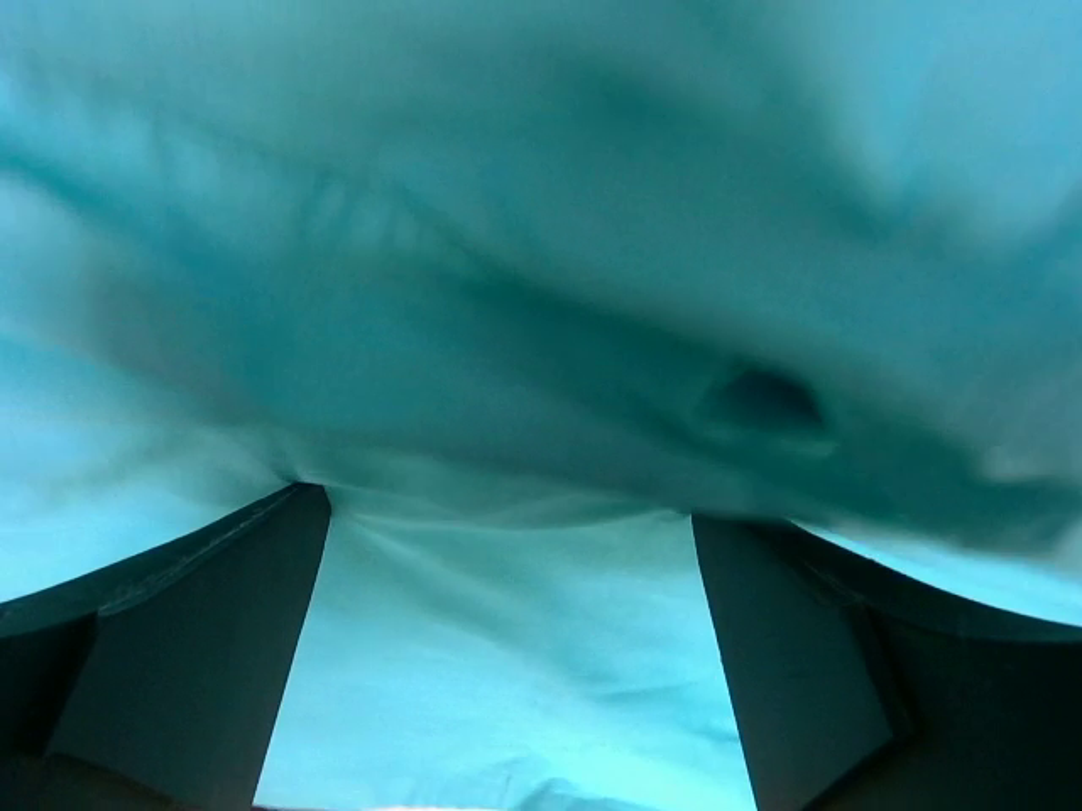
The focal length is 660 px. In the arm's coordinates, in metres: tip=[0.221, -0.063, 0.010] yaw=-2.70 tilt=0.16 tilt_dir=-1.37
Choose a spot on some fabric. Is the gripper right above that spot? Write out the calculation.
Fabric: at (550, 279)
Where the gripper would land: (509, 491)
Offset right in the picture: about 0.008 m
Offset up in the picture: about 0.057 m
Picture right, in the arm's axes = (cos(yaw), sin(yaw)) = (cos(-2.70), sin(-2.70)) = (-0.904, -0.427)
Picture up, in the arm's axes = (-sin(yaw), cos(yaw)) = (0.427, -0.904)
Move = offset right * picture right + offset up * picture up = 0.008 * (-0.904, -0.427) + 0.057 * (0.427, -0.904) = (0.017, -0.055) m
Target = tip + move = (0.221, -0.063) + (0.017, -0.055) = (0.238, -0.118) m
Distance to move = sqrt(0.017^2 + (-0.055)^2) = 0.058 m
Lined up (within 0.02 m)? 0.058 >= 0.02, so no
